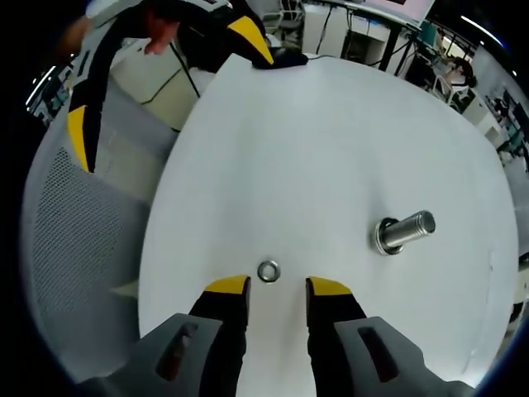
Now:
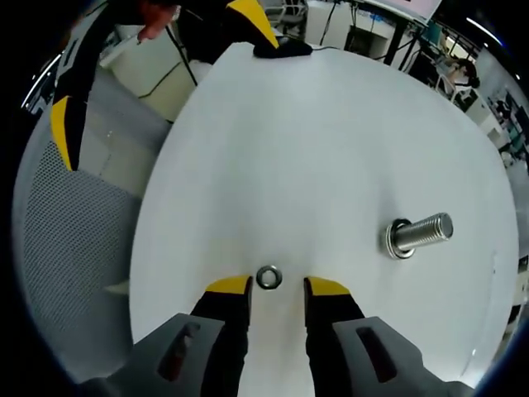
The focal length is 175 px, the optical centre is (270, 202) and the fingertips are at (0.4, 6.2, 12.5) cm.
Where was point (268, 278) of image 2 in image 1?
[268, 272]
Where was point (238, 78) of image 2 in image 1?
[238, 90]
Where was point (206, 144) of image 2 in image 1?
[210, 152]
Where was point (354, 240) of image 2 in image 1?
[345, 238]
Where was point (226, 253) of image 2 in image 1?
[228, 252]
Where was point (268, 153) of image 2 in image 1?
[266, 159]
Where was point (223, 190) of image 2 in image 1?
[226, 194]
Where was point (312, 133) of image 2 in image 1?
[307, 140]
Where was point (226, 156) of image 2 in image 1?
[229, 163]
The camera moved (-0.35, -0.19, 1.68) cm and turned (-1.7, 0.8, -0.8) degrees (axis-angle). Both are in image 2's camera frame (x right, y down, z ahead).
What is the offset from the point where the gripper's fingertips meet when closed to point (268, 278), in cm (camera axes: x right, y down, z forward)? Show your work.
Same point in image 1: (268, 272)
Lens distortion: small
Corrected for the turn = (268, 272) rotated by (1.7, -0.8, 0.8) degrees = (265, 266)
Parallax in y = 266 - 278 = -12 px
Pixels from centre = 266 - 202 = 64 px
Depth = (focal length * move down - pixels from centre * move ahead) / parallax = (175 * (-0.19) - 64 * 1.68) / (-12) = (-33.25 - 107.52) / (-12) = -140.77 / (-12) = 11.7 cm
Right of the camera: about -0.2 cm
Down from the camera: about 5.5 cm
Offset = (right, down, depth) - fingertips = (-0.2, 5.5, 11.7) - (0.4, 6.2, 12.5) = (-0.6, -0.7, -0.8) cm
Between the fingers? yes
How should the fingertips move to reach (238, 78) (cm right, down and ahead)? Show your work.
Same point in image 1: (238, 90)
Lens distortion: too large to triangulate
Depth: about 21.0 cm
Right of the camera: about -4.8 cm
Down from the camera: about -18.3 cm
Offset = (right, down, depth) - fingertips = (-4.8, -18.3, 21.0) - (0.4, 6.2, 12.5) = (-5.2, -24.5, 8.5) cm
Between the fingers? no
